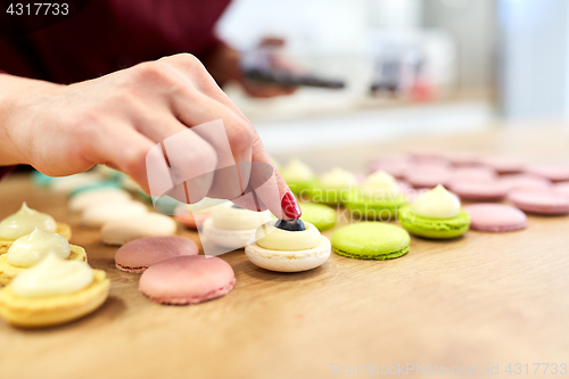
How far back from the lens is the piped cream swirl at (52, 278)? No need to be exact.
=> That's 0.27 m.
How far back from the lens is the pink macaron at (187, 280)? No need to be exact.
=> That's 0.29 m.
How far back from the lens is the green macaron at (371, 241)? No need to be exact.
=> That's 0.34 m.
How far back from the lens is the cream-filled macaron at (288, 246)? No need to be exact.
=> That's 0.32 m.
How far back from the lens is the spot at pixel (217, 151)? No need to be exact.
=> That's 0.29 m.
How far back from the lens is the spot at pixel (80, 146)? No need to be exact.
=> That's 0.28 m.
